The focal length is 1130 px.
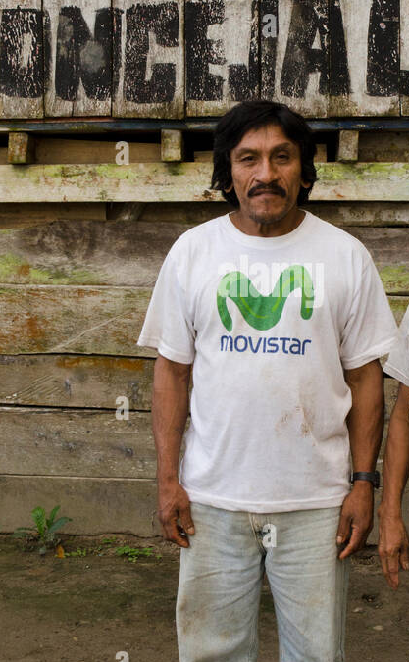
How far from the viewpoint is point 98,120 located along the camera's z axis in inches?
196

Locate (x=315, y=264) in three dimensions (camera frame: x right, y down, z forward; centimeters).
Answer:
(28, -17, 285)

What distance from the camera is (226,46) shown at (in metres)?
4.89

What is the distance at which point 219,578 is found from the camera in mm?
2874

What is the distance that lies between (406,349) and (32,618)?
234cm

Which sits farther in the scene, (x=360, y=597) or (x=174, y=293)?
(x=360, y=597)

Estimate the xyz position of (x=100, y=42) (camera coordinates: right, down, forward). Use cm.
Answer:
(-45, -126, 496)

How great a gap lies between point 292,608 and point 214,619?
20 cm

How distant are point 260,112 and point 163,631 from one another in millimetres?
2363

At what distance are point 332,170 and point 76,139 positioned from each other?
3.86 ft

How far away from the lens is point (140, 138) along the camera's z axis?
16.8 feet

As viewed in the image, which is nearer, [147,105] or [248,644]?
[248,644]

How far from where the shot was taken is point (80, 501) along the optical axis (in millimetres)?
5275

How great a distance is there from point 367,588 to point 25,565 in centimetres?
151

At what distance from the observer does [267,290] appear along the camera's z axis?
2.82 m

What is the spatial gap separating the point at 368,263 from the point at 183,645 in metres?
1.09

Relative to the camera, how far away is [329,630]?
282cm

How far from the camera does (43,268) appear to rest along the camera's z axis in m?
5.23

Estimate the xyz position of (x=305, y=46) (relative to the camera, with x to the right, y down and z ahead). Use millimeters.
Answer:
(433, -1218, 4831)

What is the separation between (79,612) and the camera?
4.62 metres

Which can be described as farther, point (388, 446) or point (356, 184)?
point (356, 184)
